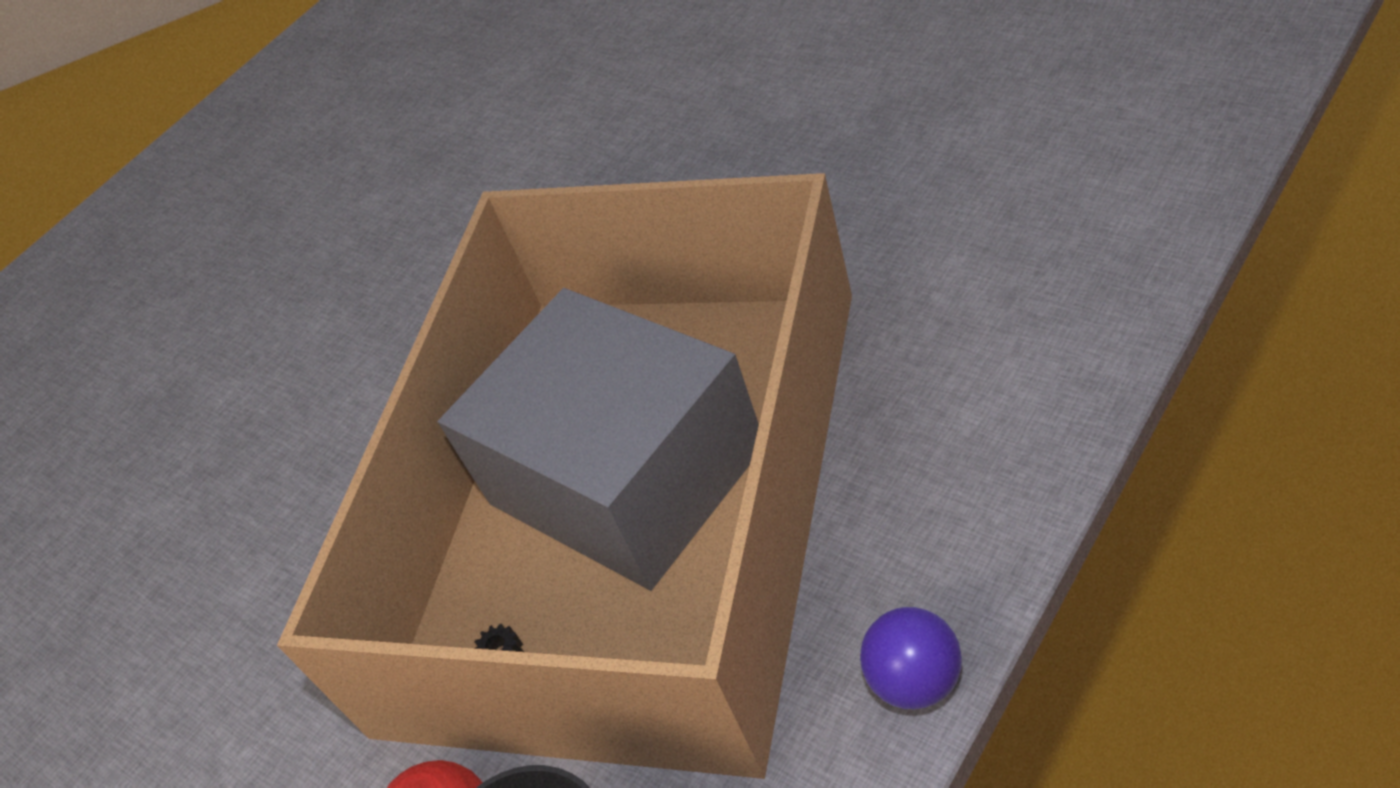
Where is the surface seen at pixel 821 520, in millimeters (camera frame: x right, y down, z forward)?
(79, 82, 828)

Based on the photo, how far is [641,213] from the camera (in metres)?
0.92

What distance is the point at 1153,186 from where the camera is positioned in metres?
0.95

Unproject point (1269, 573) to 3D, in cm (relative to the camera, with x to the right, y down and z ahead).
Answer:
(73.5, 23.2, 164.0)

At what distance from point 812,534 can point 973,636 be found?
12.6 cm

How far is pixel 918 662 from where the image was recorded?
68.9 cm

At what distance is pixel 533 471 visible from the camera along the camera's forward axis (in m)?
0.79

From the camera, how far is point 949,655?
696 millimetres

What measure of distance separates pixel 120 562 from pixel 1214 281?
0.82 m

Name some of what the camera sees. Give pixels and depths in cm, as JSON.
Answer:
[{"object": "ball", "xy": [910, 658], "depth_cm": 69.0}]

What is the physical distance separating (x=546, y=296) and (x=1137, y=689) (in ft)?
3.23

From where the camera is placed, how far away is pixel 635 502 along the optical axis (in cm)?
77.2

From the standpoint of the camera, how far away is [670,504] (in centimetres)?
80.4

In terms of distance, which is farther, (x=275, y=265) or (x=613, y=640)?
(x=275, y=265)

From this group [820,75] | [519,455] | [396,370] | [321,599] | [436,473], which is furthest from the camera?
[820,75]

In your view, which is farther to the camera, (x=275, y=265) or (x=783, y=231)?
(x=275, y=265)

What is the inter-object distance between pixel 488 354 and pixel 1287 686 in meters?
1.12

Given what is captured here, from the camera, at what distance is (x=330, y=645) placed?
0.71 metres
